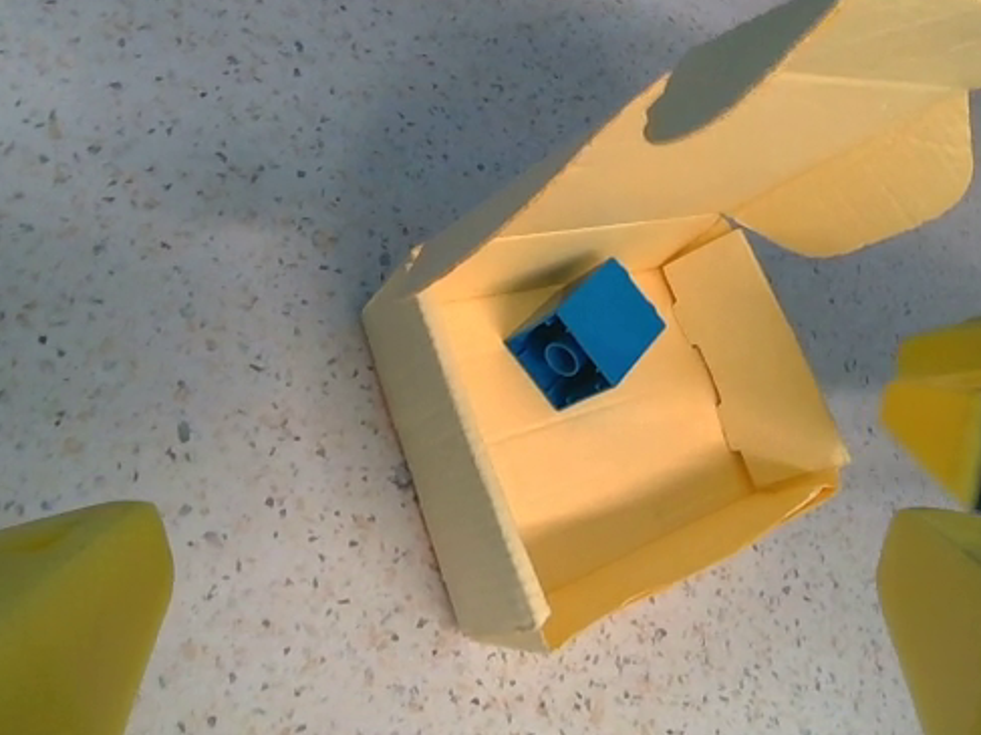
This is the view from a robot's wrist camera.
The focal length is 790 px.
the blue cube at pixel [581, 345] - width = 0.03 m
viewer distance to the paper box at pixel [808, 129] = 0.22 m
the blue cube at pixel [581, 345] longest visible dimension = 0.05 m
